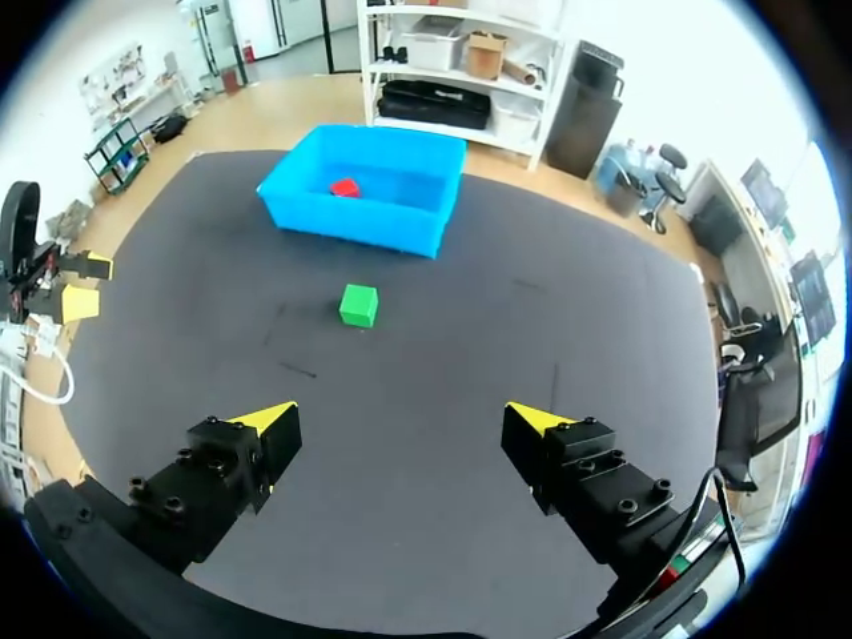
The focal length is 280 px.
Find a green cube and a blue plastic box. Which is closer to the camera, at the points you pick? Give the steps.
Green cube: pixel (360, 305), depth: about 26.4 cm
Blue plastic box: pixel (406, 172), depth: about 38.9 cm
Comparison: 26.4 < 38.9
Answer: green cube
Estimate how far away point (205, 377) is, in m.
0.248
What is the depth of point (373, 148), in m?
0.364
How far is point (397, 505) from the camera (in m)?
0.208
